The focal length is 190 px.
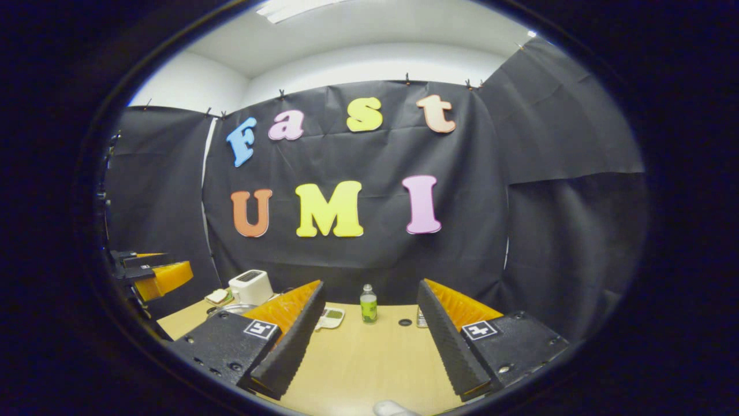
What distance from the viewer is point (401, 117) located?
87.4 cm

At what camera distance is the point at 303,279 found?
920 millimetres

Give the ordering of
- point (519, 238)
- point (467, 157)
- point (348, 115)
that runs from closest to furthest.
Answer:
point (519, 238)
point (467, 157)
point (348, 115)

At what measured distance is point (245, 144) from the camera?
0.947 m

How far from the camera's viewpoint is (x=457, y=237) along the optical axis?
2.756ft

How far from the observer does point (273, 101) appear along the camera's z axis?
0.950m

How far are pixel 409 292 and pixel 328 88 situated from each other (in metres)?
1.448

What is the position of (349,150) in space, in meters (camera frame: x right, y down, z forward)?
(-0.112, -0.364, 0.909)

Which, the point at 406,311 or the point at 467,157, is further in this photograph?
the point at 467,157

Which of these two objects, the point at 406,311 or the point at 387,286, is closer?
the point at 406,311

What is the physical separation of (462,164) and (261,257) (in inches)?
49.29

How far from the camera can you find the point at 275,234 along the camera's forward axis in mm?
932

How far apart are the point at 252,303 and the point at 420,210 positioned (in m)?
0.947

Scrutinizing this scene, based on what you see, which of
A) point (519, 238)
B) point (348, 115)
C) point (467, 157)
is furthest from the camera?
point (348, 115)

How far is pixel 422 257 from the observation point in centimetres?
86.4

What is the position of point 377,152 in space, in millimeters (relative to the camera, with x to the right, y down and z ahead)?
(34, -343, 897)

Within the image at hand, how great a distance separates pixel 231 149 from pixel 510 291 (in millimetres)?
1974

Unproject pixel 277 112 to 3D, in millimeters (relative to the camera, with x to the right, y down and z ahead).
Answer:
(-613, -742, 943)

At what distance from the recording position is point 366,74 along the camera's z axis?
3.004 ft

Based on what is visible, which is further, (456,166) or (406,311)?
(456,166)

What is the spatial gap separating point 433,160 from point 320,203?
0.622 metres

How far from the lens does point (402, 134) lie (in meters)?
0.869

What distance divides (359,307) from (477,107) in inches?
54.41
